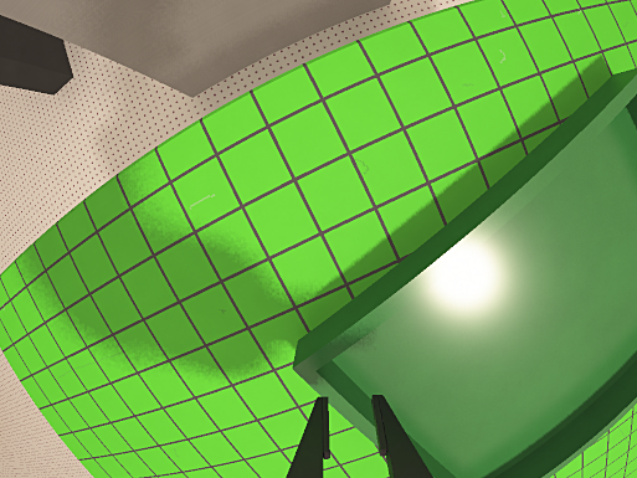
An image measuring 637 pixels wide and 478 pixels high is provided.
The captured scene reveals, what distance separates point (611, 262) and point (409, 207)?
0.12m

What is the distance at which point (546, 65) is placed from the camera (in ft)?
0.41

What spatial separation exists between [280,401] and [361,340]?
0.06m

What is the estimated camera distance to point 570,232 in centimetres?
13.8

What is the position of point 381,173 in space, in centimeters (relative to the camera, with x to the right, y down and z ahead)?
(2.6, -2.7, 14.1)

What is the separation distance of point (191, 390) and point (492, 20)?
9.23 inches

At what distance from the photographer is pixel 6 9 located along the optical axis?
0.814 ft

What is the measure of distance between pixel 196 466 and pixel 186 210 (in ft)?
0.52

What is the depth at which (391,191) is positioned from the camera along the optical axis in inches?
5.58

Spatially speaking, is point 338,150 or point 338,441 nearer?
point 338,150

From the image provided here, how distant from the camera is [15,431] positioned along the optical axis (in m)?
1.31

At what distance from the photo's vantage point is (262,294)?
0.15m

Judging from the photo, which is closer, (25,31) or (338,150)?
(338,150)

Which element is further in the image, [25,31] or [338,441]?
[25,31]

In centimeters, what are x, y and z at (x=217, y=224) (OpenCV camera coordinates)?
(-4.4, -0.6, 14.8)

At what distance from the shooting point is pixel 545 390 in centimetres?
15.5

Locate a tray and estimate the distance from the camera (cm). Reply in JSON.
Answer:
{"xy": [532, 307], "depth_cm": 14.6}

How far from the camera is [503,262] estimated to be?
142 mm
